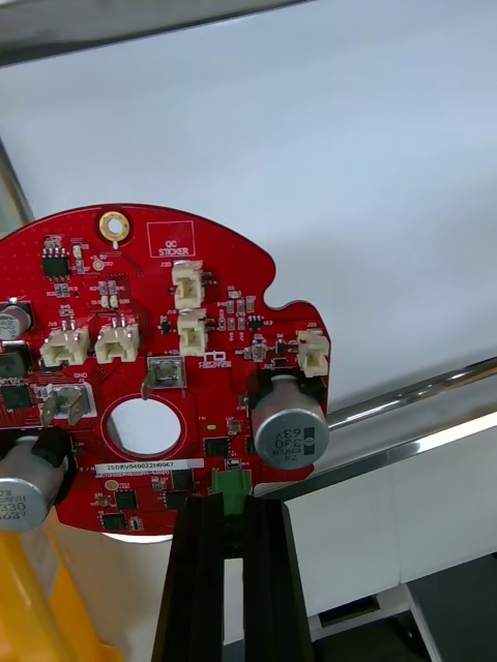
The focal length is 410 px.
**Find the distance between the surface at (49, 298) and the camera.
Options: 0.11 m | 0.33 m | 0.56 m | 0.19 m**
0.11 m

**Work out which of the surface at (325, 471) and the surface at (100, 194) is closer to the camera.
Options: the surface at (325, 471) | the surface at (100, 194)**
the surface at (100, 194)

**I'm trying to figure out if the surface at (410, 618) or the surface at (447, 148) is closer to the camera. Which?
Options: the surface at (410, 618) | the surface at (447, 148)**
the surface at (447, 148)

